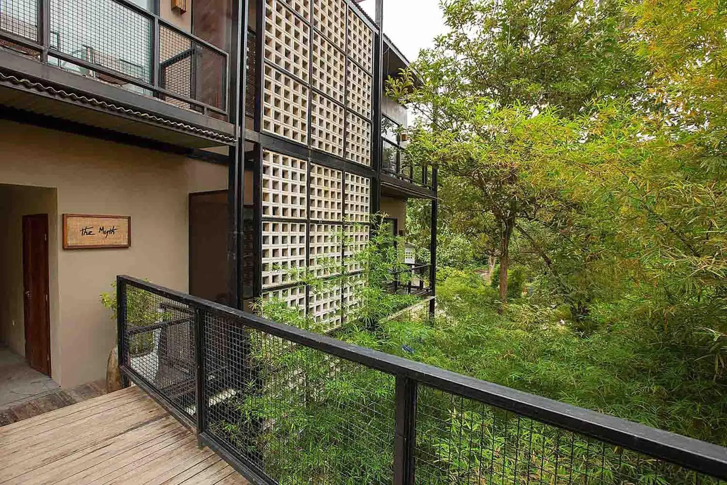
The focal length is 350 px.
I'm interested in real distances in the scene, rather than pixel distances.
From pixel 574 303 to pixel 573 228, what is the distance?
1.35 meters

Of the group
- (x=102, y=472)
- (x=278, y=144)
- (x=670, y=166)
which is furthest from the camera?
(x=278, y=144)

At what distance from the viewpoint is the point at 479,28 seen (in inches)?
260

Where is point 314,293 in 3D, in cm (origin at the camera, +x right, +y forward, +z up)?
(-61, 429, -63)

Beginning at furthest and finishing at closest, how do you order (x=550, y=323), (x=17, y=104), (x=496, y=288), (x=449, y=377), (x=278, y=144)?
(x=496, y=288) → (x=550, y=323) → (x=278, y=144) → (x=17, y=104) → (x=449, y=377)

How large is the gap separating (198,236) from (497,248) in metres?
7.44

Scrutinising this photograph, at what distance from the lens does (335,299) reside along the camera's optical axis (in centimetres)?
495

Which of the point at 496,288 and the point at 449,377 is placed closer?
the point at 449,377

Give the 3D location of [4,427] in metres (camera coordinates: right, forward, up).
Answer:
(-2.42, 2.33, -1.24)

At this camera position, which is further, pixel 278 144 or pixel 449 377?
pixel 278 144

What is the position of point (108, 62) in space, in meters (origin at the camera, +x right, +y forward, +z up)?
(-2.26, 3.07, 1.60)

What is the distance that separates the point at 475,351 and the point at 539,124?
2780 mm

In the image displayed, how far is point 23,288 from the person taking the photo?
425 centimetres

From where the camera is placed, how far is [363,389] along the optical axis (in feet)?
6.36

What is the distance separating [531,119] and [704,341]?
294cm

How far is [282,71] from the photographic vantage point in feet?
13.1

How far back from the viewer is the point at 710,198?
6.32ft

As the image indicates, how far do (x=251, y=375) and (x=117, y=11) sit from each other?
3.25 meters

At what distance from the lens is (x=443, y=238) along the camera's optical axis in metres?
11.5

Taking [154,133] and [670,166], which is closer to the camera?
[670,166]

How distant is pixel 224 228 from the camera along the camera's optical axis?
170 inches

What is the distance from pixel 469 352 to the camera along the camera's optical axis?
426 cm

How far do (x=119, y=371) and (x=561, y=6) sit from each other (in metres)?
8.01
